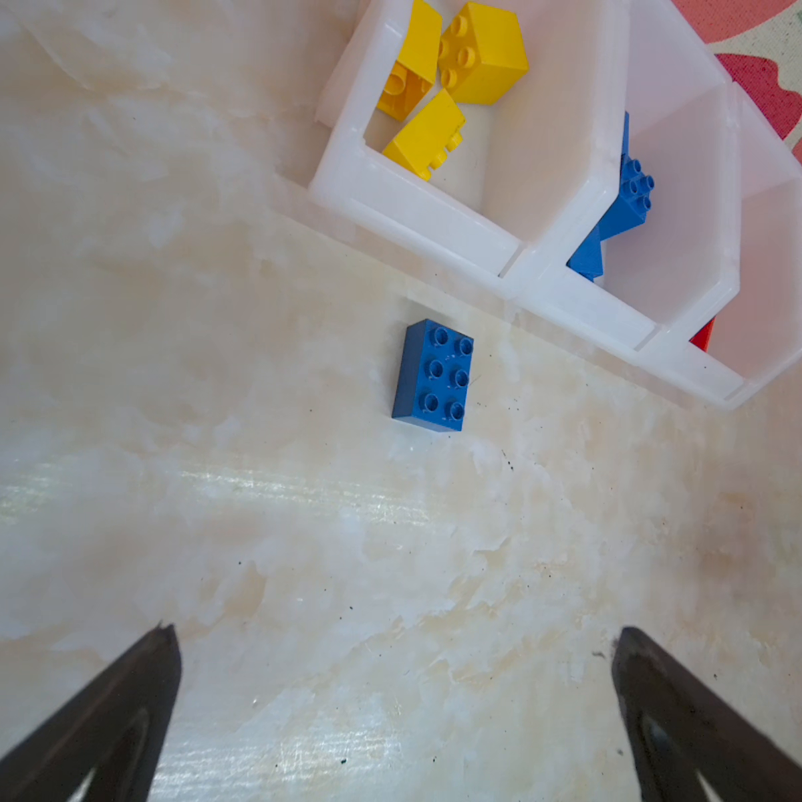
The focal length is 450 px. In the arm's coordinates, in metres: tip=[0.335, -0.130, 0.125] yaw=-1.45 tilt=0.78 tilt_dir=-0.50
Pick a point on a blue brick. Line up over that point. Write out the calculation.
Blue brick: pixel (433, 382)
Where the gripper would land: (255, 555)
Error right in the picture ≈ 0.079 m
Error up in the picture ≈ 0.073 m
Picture right, in the arm's axes = (cos(yaw), sin(yaw)) = (cos(-1.45), sin(-1.45)) = (0.121, -0.993)
Picture up, in the arm's axes = (-sin(yaw), cos(yaw)) = (0.993, 0.121)
Move = error right × picture right + error up × picture up = 0.079 × (0.121, -0.993) + 0.073 × (0.993, 0.121) = (0.082, -0.070) m
New position = tip + move = (0.335, -0.130) + (0.082, -0.070) = (0.417, -0.200) m
Length of the move = √(0.082² + (-0.070)²) = 0.108 m
Lined up before the move (within 0.02 m)? 0.108 ≥ 0.02, so no
